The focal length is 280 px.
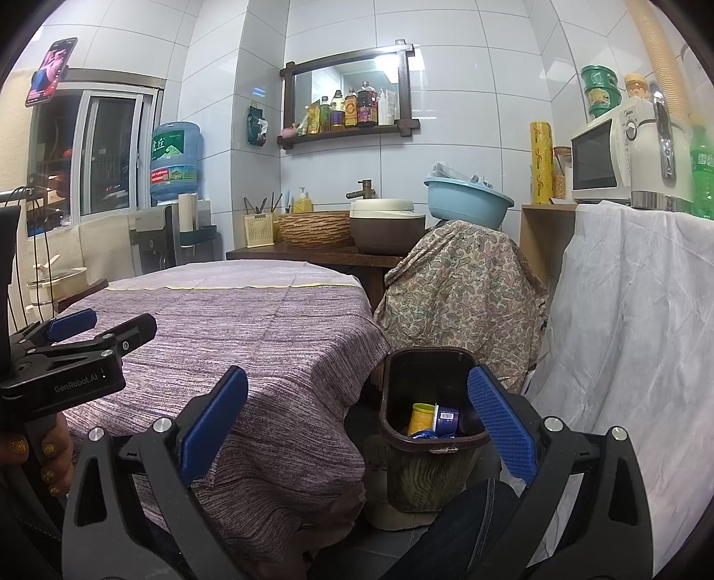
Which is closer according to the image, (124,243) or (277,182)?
(124,243)

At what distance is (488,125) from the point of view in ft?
3.37

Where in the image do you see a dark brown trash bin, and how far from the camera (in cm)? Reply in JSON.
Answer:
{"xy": [388, 428], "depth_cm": 39.9}

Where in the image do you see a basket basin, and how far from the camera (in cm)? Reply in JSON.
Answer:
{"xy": [313, 230], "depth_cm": 101.6}

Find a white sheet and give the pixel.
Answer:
[625,335]

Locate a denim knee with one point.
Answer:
(482, 513)

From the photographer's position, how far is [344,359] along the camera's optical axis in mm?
366

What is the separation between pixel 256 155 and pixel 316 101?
422 mm

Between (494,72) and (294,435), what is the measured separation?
1.58 metres

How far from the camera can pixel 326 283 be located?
60.7 cm

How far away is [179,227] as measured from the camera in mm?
1006

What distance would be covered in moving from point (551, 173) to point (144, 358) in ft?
4.32

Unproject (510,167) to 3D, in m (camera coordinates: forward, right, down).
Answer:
(1.058, 0.719, -0.566)

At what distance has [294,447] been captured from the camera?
289 mm

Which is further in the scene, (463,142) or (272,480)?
(463,142)

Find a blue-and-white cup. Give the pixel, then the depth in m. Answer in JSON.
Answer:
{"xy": [447, 417], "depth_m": 0.586}

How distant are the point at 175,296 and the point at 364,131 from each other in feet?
3.63

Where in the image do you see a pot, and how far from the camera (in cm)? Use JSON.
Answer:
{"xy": [386, 228], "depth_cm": 85.9}

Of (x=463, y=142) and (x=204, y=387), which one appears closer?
(x=204, y=387)

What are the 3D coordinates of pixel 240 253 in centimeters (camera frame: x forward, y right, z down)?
(113.0, -51.5, -15.5)

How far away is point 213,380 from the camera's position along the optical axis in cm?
26.0

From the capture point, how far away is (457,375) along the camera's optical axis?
613mm

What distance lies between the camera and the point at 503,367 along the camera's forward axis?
0.84 meters
